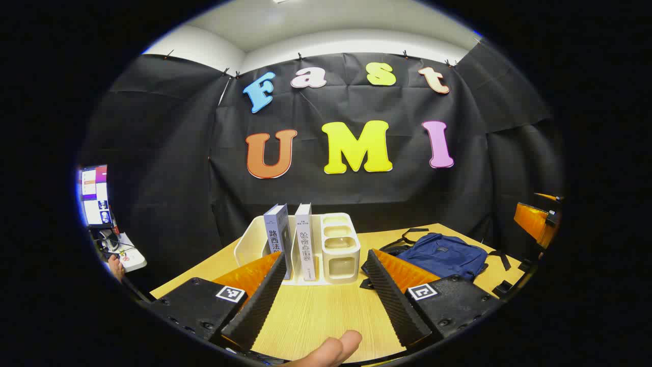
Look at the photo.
Given the spot at x=256, y=300 and the spot at x=284, y=233, return the one farther from the camera.
(a) the spot at x=256, y=300
(b) the spot at x=284, y=233
Answer: (b) the spot at x=284, y=233
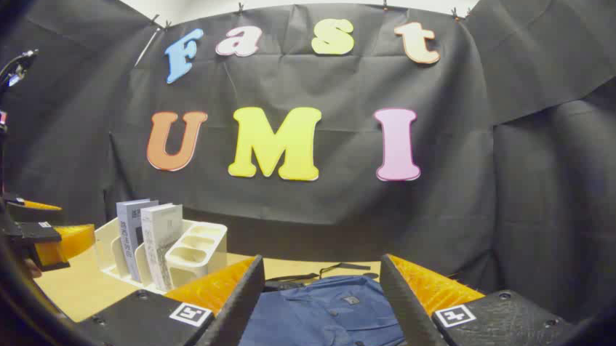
Given the spot at x=265, y=190 and the spot at x=222, y=262, return the one farther from the camera.
(a) the spot at x=265, y=190
(b) the spot at x=222, y=262
Answer: (a) the spot at x=265, y=190
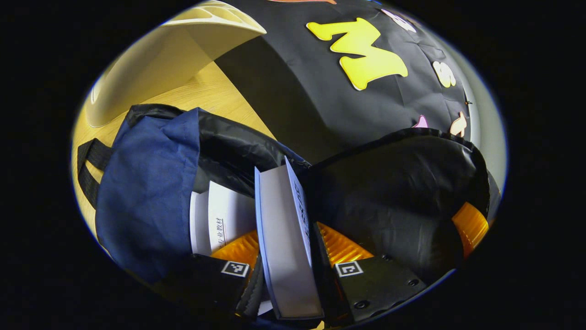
Given the spot at x=266, y=72 and the spot at x=276, y=208, return the one farther from the camera.
(a) the spot at x=266, y=72
(b) the spot at x=276, y=208
Answer: (a) the spot at x=266, y=72
